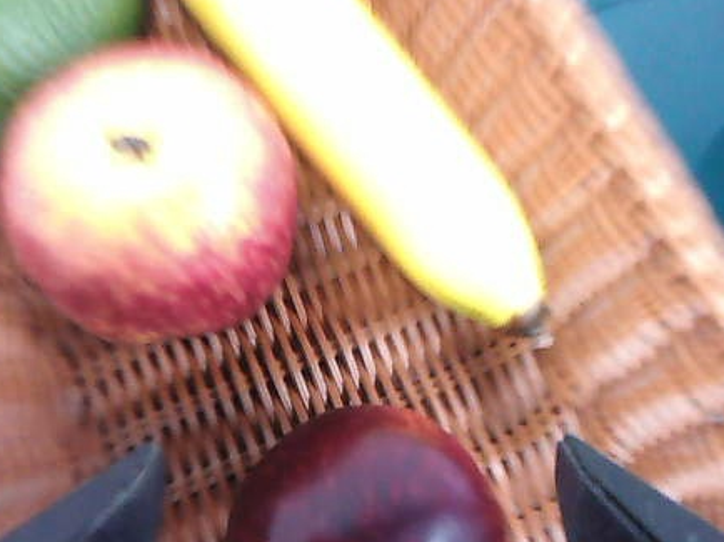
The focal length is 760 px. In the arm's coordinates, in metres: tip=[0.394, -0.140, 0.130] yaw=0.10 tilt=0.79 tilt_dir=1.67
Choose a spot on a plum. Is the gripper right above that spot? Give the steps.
Plum: at (367, 536)
Where the gripper would land: (369, 493)
Offset right in the image: about -0.001 m
Offset up in the image: about -0.008 m
Image right, in the arm's axes = (cos(yaw), sin(yaw)) = (cos(0.10), sin(0.10)) = (0.995, 0.100)
Image up, in the arm's axes = (-sin(yaw), cos(yaw)) = (-0.100, 0.995)
Move = offset right * image right + offset up * image up = -0.001 * (0.995, 0.100) + (-0.008) * (-0.100, 0.995) = (0.000, -0.008) m
Target = tip + move = (0.394, -0.140) + (0.000, -0.008) = (0.394, -0.148) m
Distance to move = sqrt(0.000^2 + (-0.008)^2) = 0.008 m
Lined up (within 0.02 m)? 0.008 < 0.02, so yes
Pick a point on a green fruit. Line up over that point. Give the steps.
Green fruit: at (20, 17)
Where the gripper would land: (369, 493)
Offset right in the image: about -0.088 m
Offset up in the image: about 0.120 m
Image right, in the arm's axes = (cos(yaw), sin(yaw)) = (cos(0.10), sin(0.10)) = (0.995, 0.100)
Image up, in the arm's axes = (-sin(yaw), cos(yaw)) = (-0.100, 0.995)
Move = offset right * image right + offset up * image up = -0.088 * (0.995, 0.100) + 0.120 * (-0.100, 0.995) = (-0.100, 0.111) m
Target = tip + move = (0.394, -0.140) + (-0.100, 0.111) = (0.294, -0.029) m
Distance to move = sqrt((-0.100)^2 + 0.111^2) = 0.149 m
Lined up before the move (within 0.02 m)? 0.149 >= 0.02, so no
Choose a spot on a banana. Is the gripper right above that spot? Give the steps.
Banana: at (326, 85)
Where the gripper would land: (369, 493)
Offset right in the image: about -0.010 m
Offset up in the image: about 0.109 m
Image right, in the arm's axes = (cos(yaw), sin(yaw)) = (cos(0.10), sin(0.10)) = (0.995, 0.100)
Image up, in the arm's axes = (-sin(yaw), cos(yaw)) = (-0.100, 0.995)
Move = offset right * image right + offset up * image up = -0.010 * (0.995, 0.100) + 0.109 * (-0.100, 0.995) = (-0.021, 0.107) m
Target = tip + move = (0.394, -0.140) + (-0.021, 0.107) = (0.373, -0.033) m
Distance to move = sqrt((-0.021)^2 + 0.107^2) = 0.109 m
Lined up (within 0.02 m)? 0.109 >= 0.02, so no
